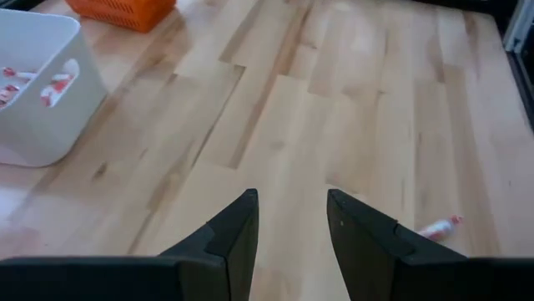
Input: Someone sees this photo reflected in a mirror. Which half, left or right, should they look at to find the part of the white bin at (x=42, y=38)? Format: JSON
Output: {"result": "right"}
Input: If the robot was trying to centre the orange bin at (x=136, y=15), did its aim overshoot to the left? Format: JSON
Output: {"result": "no"}
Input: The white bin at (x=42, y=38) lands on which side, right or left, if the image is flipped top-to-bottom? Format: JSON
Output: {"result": "left"}
